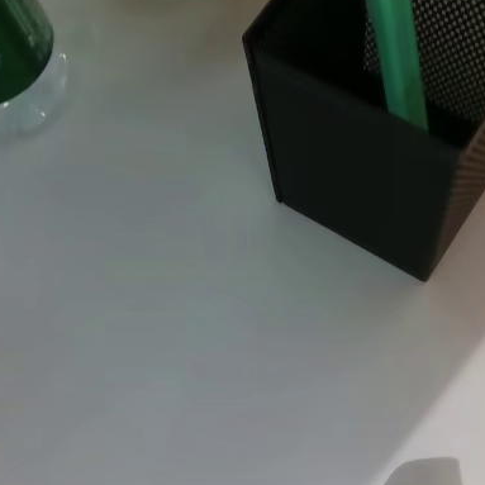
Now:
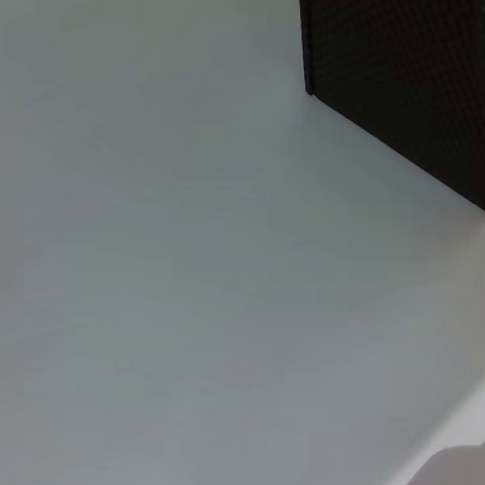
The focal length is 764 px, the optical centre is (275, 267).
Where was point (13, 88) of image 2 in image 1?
[53, 216]
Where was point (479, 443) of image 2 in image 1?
[430, 457]
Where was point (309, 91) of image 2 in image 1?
[278, 199]
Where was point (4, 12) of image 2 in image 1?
[42, 159]
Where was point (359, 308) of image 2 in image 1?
[331, 361]
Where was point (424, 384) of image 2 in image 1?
[385, 415]
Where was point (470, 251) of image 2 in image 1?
[411, 311]
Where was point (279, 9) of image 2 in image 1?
[252, 141]
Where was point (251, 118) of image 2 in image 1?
[237, 224]
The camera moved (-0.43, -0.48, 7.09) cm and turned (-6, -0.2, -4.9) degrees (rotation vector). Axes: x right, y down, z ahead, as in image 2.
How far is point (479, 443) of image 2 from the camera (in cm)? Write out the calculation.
Same point in image 1: (430, 457)
Lens distortion: small
Without the rotation = (430, 457) rotated by (6, 0.2, 4.9) degrees = (416, 386)
Shift in x = 416 - 479 = -63 px
Pixels from centre = 416 - 275 = 141 px
Depth = (focal length × move right - pixels from centre × move ahead) / shift = (764 × (-0.43) - 141 × 7.09) / (-63) = (-328.52 - 999.69) / (-63) = -1328.21 / (-63) = 21.1 cm
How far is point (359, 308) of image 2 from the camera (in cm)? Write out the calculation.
Same point in image 1: (331, 361)
Lens distortion: small
Without the rotation = (331, 361) rotated by (6, 0.2, 4.9) degrees = (328, 285)
Shift in x = 328 - 359 = -31 px
Pixels from centre = 328 - 275 = 53 px
Depth = (focal length × move right - pixels from centre × move ahead) / shift = (764 × (-0.43) - 53 × 7.09) / (-31) = (-328.52 - 375.77) / (-31) = -704.29 / (-31) = 22.7 cm
